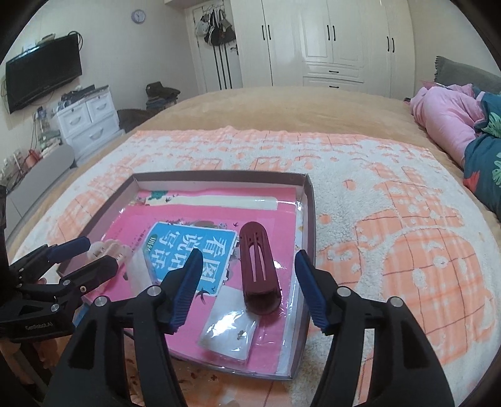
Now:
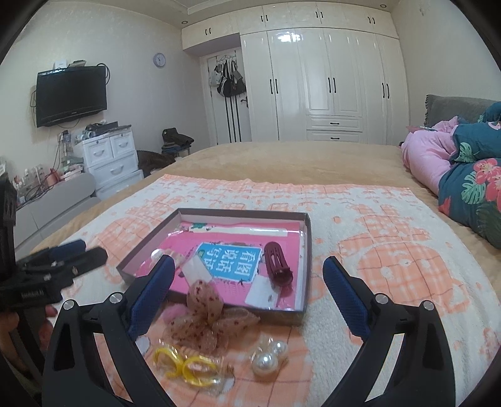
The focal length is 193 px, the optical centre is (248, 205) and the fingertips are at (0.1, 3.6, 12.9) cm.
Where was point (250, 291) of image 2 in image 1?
[211, 316]
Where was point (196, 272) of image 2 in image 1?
[139, 277]
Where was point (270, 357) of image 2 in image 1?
out of view
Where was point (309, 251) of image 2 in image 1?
[311, 239]
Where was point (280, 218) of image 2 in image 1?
[267, 181]
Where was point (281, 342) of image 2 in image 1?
out of view
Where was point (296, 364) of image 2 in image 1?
out of view
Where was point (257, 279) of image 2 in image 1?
[224, 292]
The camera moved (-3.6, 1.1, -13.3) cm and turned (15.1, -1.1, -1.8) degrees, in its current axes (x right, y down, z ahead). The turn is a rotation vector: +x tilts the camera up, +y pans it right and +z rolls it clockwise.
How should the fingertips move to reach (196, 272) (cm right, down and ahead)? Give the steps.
In image 1: (139, 277)
Lens distortion: too large to triangulate
Estimated depth ≈ 28.4 cm
Right of the camera ≈ -8.2 cm
Down from the camera ≈ 10.5 cm
From the fingertips = (right, down, depth) - fingertips = (-8.2, 10.5, 28.4) - (0.1, 3.6, 12.9) = (-8.3, 6.9, 15.5) cm
Is that point where the fingertips would close? no
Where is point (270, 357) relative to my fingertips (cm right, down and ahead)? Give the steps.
In image 1: out of view, so can't triangulate
Estimated depth ≈ 14.2 cm
Right of the camera ≈ 2.1 cm
Down from the camera ≈ 14.6 cm
From the fingertips = (right, down, depth) - fingertips = (2.1, 14.6, 14.2) - (0.1, 3.6, 12.9) = (2.0, 11.0, 1.3) cm
Is that point where the fingertips would close? no
